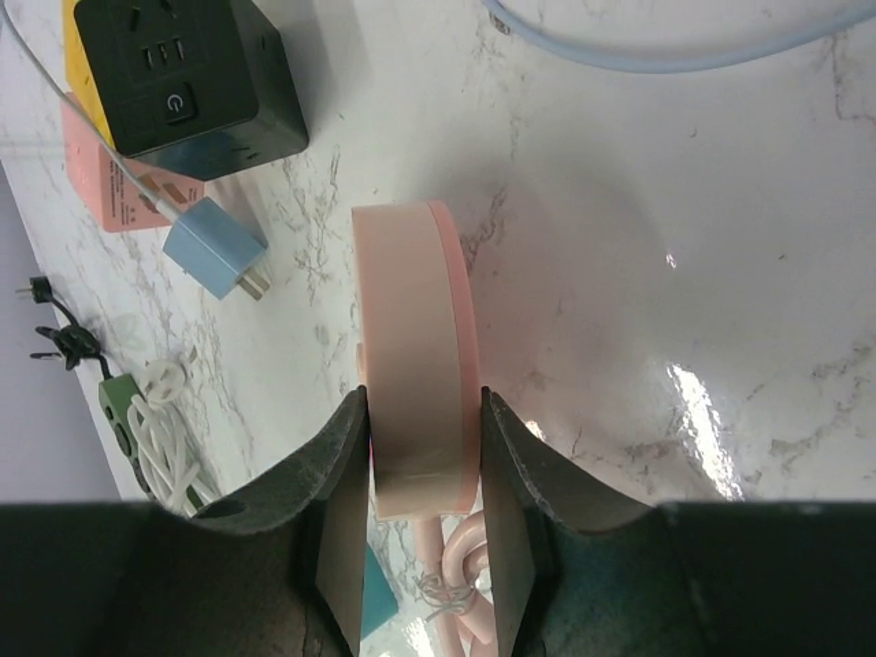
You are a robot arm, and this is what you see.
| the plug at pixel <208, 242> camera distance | 28 cm |
